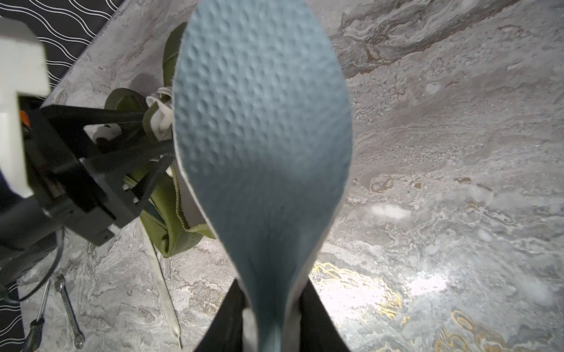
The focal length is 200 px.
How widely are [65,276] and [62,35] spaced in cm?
46.2

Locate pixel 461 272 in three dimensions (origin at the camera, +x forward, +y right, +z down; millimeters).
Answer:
(174, 166, 83)

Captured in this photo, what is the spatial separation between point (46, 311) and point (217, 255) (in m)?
0.506

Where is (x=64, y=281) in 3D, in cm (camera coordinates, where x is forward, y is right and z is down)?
(42.2, -44.7, 21.8)

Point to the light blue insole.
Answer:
[262, 128]

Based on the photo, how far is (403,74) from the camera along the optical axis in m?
0.193

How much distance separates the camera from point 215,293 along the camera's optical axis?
275mm

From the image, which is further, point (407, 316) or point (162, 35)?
point (162, 35)

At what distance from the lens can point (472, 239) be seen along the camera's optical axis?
17.2 cm

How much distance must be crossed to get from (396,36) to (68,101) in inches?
24.26

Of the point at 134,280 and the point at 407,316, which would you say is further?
the point at 134,280

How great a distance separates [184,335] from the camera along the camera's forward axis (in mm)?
297

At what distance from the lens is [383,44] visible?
199 millimetres

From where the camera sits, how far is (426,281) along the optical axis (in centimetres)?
18.3

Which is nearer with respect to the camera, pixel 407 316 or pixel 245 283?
pixel 245 283

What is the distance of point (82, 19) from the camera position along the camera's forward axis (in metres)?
0.374

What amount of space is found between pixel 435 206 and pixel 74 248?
24.38 inches

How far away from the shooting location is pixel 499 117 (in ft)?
0.547
